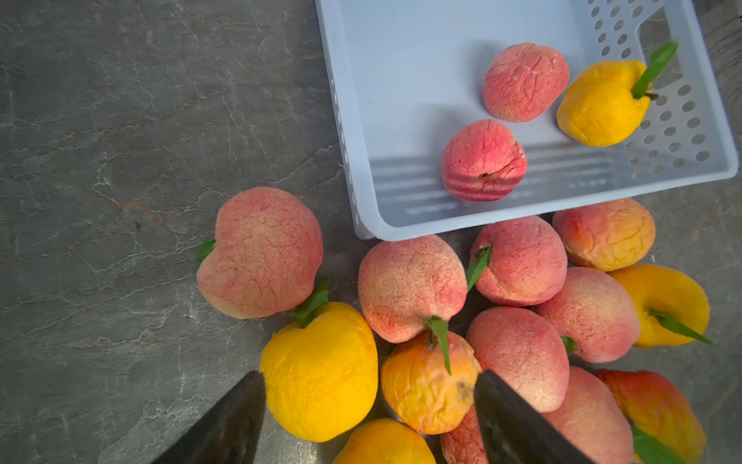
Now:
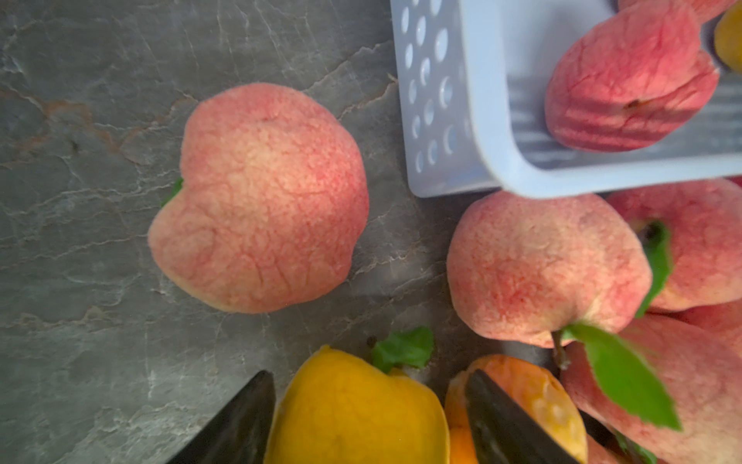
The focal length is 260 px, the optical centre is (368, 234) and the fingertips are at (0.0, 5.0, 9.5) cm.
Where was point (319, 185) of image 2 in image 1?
[291, 241]
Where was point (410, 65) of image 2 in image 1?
[347, 162]
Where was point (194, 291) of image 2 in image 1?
[222, 304]
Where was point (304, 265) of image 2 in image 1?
[284, 284]
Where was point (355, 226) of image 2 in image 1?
[314, 261]
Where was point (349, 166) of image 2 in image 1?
[308, 229]
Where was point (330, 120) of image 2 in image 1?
[296, 204]
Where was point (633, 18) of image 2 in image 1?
[472, 131]
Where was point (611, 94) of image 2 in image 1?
[468, 172]
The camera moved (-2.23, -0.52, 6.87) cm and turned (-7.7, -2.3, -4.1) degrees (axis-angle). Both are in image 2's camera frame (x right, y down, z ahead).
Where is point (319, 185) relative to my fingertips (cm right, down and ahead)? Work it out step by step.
Same point in image 1: (291, 241)
Lens distortion: small, but non-square pixels can throw off triangulation
Estimated depth ≈ 7.6 cm
Right of the camera = (x - centre x) × depth / focal length = (319 - 368) × 7.6 / 260 = -1.4 cm
Down from the camera = (y - centre y) × depth / focal length = (185 - 234) × 7.6 / 260 = -1.4 cm
Offset = (right, down, depth) - fingertips = (-1.4, -1.4, 7.6) - (0.0, 5.0, 9.5) = (-1.4, -6.4, -1.9) cm
Between the fingers? no
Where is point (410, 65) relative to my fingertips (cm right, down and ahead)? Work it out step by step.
Same point in image 1: (347, 162)
Lens distortion: small
Corrected for the turn = (347, 162) rotated by (7.7, 2.3, 4.1) degrees = (363, 122)
Parallax in y = 122 - 65 = 57 px
Pixels from centre = 122 - 234 = -112 px
Depth = (focal length × move down - pixels from centre × move ahead) / parallax = (260 × (-0.52) - (-112) × 6.87) / 57 = (-135.2 - (-769.44)) / 57 = 634.24 / 57 = 11.1 cm
Right of the camera ≈ 1.8 cm
Down from the camera ≈ -6.8 cm
Offset = (right, down, depth) - fingertips = (1.8, -6.8, 11.1) - (0.0, 5.0, 9.5) = (1.8, -11.8, 1.6) cm
Between the fingers? no
